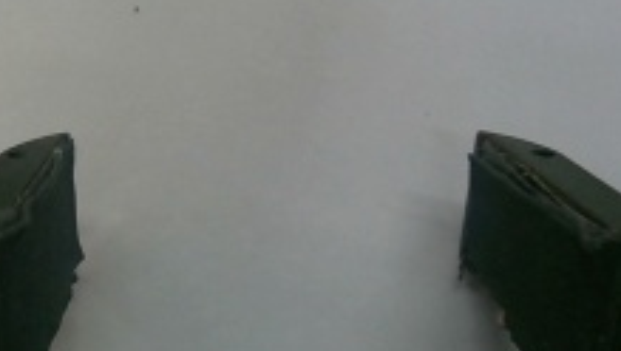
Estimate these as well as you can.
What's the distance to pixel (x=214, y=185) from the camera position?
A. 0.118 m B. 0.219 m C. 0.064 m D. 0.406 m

A

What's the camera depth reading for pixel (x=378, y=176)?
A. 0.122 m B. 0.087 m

A

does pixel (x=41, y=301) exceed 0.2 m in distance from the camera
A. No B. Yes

A

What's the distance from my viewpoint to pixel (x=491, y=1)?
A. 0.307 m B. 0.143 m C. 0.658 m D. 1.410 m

B

